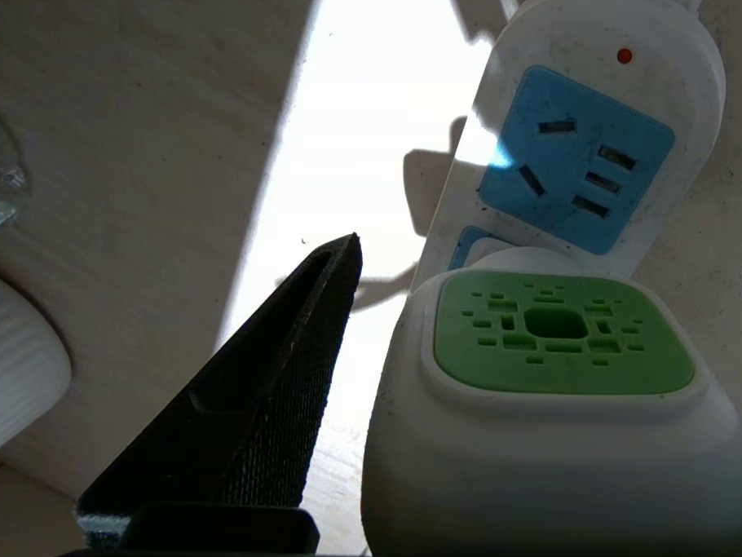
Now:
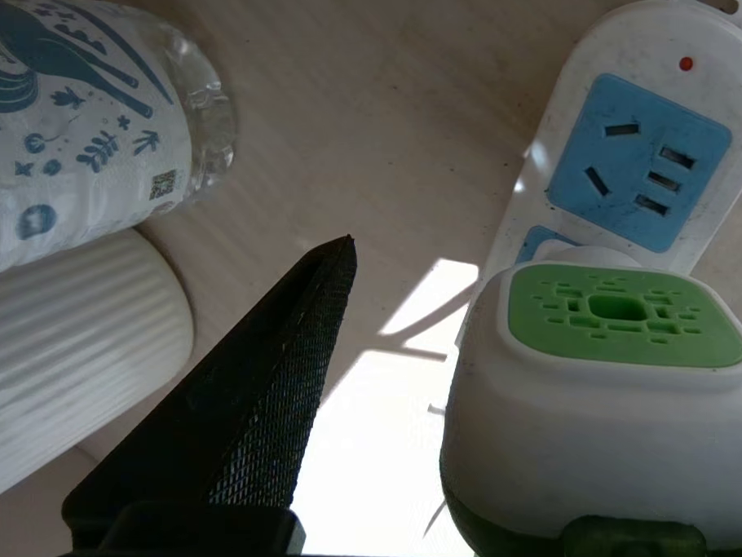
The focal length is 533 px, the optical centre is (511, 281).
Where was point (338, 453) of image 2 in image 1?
hidden
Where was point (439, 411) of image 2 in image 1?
hidden
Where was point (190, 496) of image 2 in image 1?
on the gripper
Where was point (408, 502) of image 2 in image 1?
hidden
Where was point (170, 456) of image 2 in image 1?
on the gripper
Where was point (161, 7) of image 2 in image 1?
out of view
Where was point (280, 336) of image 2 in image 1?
on the gripper
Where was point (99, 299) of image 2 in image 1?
out of view
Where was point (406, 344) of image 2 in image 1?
hidden
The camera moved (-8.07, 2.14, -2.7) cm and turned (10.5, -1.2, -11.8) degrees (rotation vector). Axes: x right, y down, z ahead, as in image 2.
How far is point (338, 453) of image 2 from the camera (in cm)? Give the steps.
Same point in image 1: hidden, so can't triangulate
Depth by eye ≈ 24.4 cm
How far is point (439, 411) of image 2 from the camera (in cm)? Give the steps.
Same point in image 1: hidden, so can't triangulate
Depth by eye ≈ 21.8 cm
